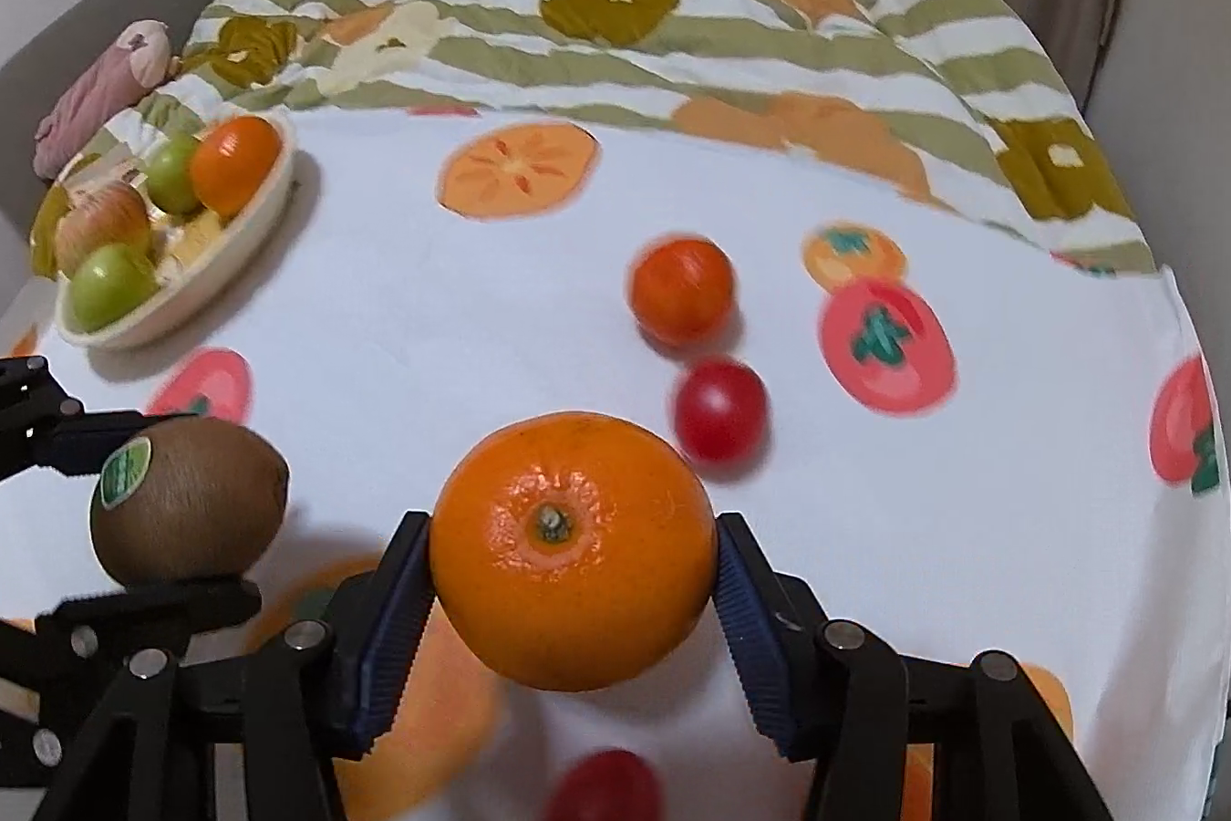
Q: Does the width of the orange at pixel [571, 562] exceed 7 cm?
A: No.
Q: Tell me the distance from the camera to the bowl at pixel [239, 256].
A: 24.8 cm.
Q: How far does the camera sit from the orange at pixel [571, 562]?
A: 8.8 cm.
